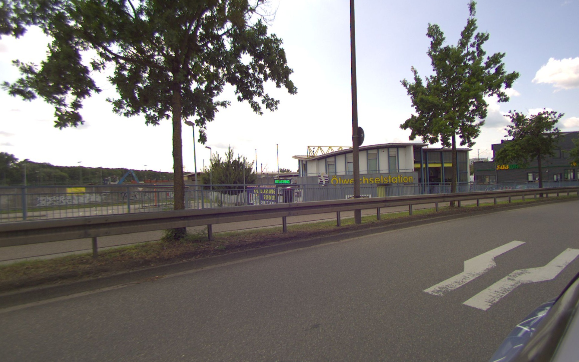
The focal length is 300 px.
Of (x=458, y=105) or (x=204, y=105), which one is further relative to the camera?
(x=458, y=105)

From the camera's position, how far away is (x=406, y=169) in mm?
33141

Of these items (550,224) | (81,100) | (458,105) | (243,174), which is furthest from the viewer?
(243,174)

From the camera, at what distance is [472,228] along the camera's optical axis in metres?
8.87

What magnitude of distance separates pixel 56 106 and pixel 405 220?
29.8ft

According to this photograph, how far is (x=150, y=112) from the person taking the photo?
18.3 feet

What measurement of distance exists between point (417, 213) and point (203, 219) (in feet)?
28.0

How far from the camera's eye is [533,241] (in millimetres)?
7101

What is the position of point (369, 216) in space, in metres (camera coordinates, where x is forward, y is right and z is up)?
(10.75, 3.00, -1.35)

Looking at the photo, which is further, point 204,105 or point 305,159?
point 305,159

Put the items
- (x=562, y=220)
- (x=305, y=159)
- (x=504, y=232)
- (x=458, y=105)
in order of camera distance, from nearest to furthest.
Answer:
1. (x=504, y=232)
2. (x=562, y=220)
3. (x=458, y=105)
4. (x=305, y=159)

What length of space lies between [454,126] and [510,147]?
1206cm

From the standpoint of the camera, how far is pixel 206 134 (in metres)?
7.21

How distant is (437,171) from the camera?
44.8m

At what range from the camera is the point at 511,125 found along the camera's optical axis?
22.0 metres

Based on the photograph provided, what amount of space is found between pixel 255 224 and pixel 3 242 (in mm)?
5925

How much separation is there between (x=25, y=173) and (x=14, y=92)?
153ft

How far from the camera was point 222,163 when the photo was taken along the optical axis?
31926mm

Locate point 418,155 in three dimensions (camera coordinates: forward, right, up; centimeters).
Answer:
(3646, 1614, 259)

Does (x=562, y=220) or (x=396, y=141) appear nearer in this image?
(x=562, y=220)

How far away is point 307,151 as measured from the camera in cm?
3481

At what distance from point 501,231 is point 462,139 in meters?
6.90

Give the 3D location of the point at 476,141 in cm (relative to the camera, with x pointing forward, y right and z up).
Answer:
(1367, 869, 157)
